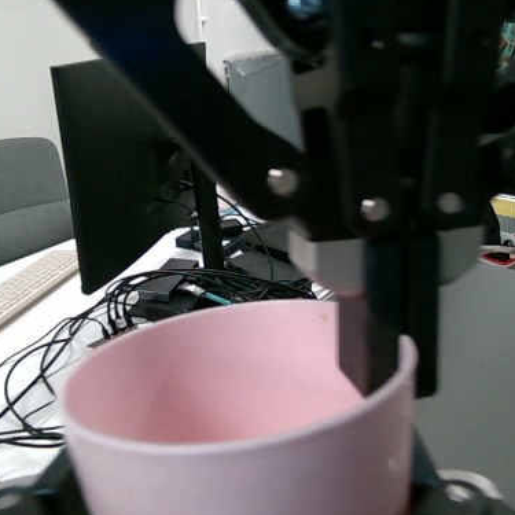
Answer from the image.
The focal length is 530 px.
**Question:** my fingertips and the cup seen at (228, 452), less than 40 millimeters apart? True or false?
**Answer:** False

